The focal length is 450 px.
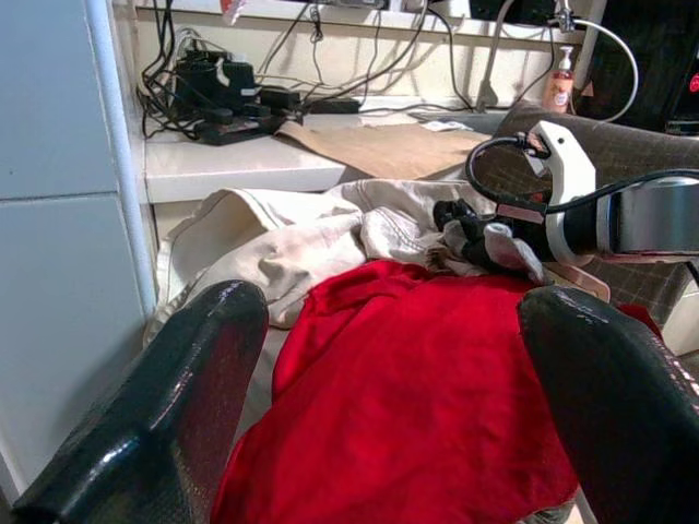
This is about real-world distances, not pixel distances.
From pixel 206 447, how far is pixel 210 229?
1.106ft

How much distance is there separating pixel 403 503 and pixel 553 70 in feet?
4.397

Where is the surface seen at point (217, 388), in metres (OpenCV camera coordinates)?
(-0.022, 0.021, 0.073)

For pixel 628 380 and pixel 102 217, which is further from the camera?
pixel 102 217

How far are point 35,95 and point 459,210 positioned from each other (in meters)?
0.312

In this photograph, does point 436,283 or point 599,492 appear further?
point 436,283

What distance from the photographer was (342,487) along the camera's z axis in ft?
0.682

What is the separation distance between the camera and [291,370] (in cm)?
25.9

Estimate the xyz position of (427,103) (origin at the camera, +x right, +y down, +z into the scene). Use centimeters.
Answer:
(18.5, -39.6, 111.2)

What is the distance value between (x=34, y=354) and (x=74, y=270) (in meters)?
0.075

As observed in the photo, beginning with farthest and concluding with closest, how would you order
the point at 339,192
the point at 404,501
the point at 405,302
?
the point at 339,192, the point at 405,302, the point at 404,501

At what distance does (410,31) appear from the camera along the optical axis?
3.320ft

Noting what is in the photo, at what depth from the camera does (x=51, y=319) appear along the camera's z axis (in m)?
0.325

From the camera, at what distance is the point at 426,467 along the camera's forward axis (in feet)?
0.702

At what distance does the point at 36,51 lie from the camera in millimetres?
252

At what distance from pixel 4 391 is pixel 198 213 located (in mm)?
195

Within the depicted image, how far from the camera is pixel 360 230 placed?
0.435 m

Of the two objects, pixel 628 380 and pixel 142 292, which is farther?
pixel 142 292

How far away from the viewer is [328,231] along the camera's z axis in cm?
39.5

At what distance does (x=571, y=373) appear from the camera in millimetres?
80

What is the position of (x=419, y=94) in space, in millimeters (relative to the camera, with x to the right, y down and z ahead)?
(164, -415, 1105)

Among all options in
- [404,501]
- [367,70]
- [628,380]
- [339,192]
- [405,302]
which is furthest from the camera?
[367,70]

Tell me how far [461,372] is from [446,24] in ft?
3.349
